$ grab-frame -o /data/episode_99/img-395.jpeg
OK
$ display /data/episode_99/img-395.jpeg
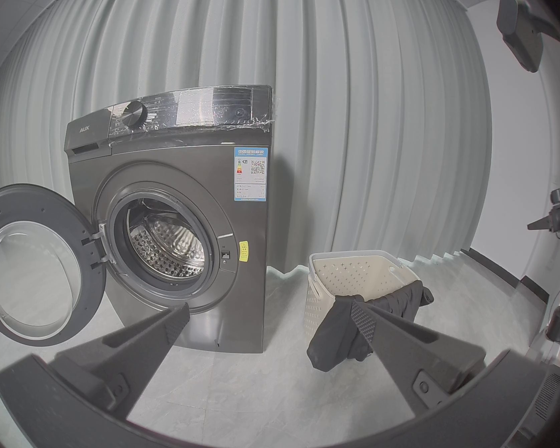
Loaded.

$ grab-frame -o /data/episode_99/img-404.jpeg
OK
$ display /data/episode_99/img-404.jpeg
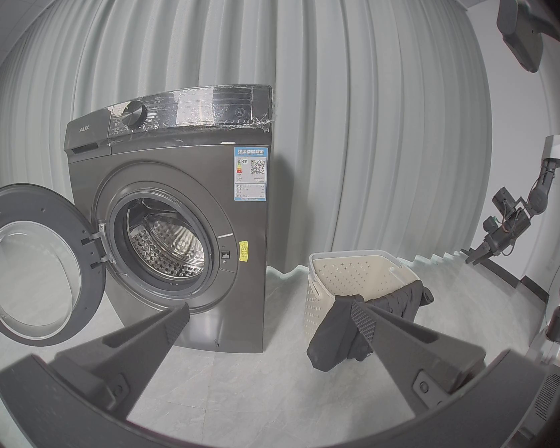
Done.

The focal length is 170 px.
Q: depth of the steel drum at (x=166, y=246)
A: Roughly 25.2 inches
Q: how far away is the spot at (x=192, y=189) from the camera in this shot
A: Roughly 13.7 inches
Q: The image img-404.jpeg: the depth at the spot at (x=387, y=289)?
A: Roughly 26.7 inches
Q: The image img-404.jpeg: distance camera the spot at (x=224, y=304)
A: Roughly 18.3 inches
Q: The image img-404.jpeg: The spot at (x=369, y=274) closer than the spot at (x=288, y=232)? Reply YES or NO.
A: YES
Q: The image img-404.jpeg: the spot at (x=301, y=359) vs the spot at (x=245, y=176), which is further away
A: The spot at (x=301, y=359)
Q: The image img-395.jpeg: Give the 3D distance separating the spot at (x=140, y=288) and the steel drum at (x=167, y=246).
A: Roughly 9.1 inches
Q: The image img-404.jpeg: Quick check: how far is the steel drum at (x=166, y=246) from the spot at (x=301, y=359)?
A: Roughly 28.4 inches
